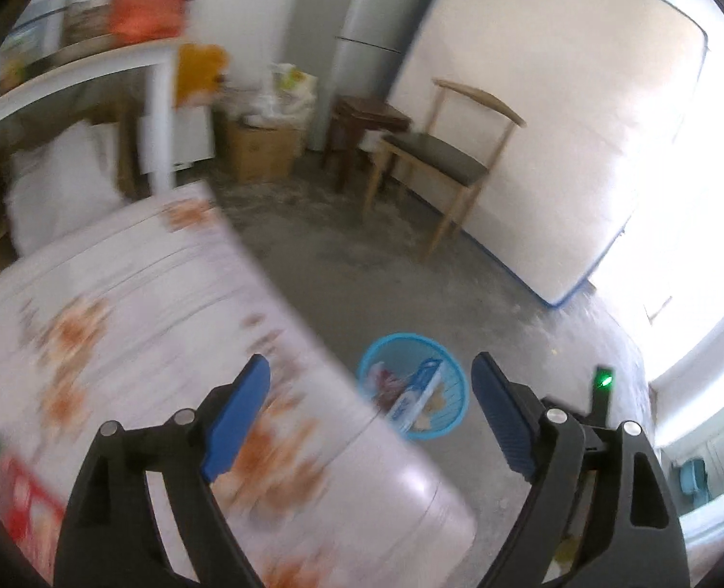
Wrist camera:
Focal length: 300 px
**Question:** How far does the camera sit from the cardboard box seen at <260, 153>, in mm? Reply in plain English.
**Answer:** In this image, the depth of the cardboard box seen at <260, 153> is roughly 1187 mm.

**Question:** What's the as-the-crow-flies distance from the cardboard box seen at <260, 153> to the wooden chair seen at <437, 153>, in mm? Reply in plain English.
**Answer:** The segment joining the cardboard box seen at <260, 153> and the wooden chair seen at <437, 153> has a length of 788 mm.

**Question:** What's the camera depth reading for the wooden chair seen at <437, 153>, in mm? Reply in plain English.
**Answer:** The camera is separated from the wooden chair seen at <437, 153> by 1040 mm.

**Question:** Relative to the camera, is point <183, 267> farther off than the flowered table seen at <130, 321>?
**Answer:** yep

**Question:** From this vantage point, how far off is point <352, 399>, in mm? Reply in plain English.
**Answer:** Point <352, 399> lies at roughly 276 mm from the camera.

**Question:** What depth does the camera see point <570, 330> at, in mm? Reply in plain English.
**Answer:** The depth of point <570, 330> is 1200 mm.

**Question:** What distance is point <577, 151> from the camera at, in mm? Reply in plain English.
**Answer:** The camera depth at point <577, 151> is 915 mm.

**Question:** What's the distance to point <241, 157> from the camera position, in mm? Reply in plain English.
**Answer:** Point <241, 157> lies at roughly 1144 mm from the camera.

